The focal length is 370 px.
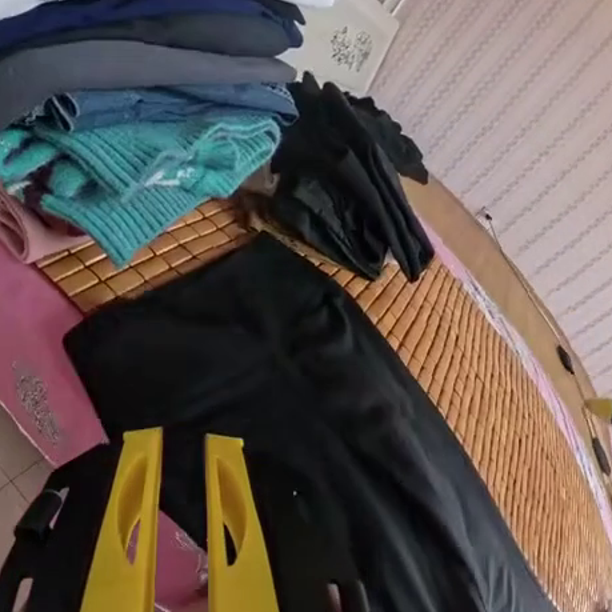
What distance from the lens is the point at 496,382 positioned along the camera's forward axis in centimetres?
83.3

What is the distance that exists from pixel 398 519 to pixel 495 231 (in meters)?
2.059

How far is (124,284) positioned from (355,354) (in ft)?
0.961

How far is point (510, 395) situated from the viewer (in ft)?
2.790

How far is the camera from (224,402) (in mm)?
332

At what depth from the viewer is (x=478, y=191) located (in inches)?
80.05

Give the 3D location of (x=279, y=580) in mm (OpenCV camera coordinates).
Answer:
(-2, 55, 63)

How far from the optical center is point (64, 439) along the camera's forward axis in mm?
368

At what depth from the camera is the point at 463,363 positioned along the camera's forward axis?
0.755 meters

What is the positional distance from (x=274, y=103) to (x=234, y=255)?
7.67 inches

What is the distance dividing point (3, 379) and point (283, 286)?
16.58 inches

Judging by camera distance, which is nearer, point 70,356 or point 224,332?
point 70,356

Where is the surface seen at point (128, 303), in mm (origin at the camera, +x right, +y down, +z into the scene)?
(-174, -9, 351)

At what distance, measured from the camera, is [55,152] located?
0.263m

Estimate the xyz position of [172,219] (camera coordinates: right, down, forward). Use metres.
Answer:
(-0.124, -0.090, 0.358)

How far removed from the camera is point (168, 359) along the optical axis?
0.323 metres

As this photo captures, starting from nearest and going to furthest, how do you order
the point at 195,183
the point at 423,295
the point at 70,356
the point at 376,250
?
the point at 70,356, the point at 195,183, the point at 376,250, the point at 423,295

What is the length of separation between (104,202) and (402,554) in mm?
450

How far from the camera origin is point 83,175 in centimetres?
27.5

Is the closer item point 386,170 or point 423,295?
point 386,170

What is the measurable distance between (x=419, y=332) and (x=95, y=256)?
1.794 ft

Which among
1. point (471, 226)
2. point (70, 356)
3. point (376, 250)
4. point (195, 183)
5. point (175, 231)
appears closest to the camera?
point (70, 356)

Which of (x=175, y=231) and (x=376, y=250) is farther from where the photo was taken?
(x=376, y=250)
